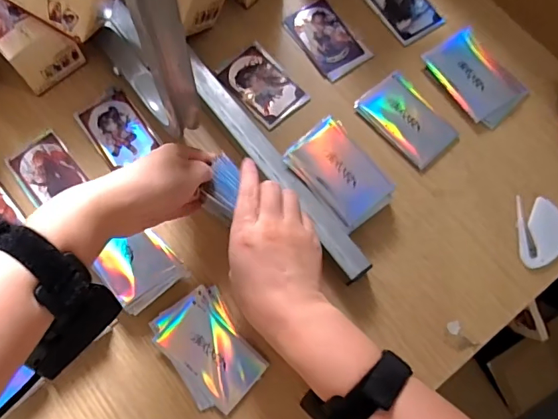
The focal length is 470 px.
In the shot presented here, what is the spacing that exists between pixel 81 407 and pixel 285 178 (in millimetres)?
284

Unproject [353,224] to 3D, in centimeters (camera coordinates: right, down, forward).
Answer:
(7.1, 1.5, 45.2)

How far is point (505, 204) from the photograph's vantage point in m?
0.489

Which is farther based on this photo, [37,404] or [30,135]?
[30,135]

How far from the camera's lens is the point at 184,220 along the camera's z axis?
46.4 cm

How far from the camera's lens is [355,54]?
53.6cm

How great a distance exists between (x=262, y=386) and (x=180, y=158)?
0.222 meters

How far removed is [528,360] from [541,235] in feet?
2.077

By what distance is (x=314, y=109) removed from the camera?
1.684ft

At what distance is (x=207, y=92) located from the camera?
0.484 metres

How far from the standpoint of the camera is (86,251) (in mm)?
289

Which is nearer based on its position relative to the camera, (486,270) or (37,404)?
(37,404)

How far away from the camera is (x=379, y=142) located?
1.645 feet

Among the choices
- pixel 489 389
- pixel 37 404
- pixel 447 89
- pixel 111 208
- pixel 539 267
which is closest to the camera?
pixel 111 208

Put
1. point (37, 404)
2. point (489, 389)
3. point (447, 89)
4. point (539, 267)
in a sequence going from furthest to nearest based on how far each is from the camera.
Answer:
1. point (489, 389)
2. point (447, 89)
3. point (539, 267)
4. point (37, 404)

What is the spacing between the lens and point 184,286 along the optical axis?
0.445 metres

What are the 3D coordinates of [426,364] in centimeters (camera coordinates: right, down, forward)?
(13.7, 14.4, 43.7)

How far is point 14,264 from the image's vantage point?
25.1 cm

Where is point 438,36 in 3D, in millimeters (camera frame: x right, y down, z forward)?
(177, -193, 547)

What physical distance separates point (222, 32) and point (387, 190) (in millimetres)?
260

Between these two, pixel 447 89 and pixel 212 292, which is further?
pixel 447 89

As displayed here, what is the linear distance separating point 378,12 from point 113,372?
478 mm

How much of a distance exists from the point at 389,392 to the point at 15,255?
0.251m
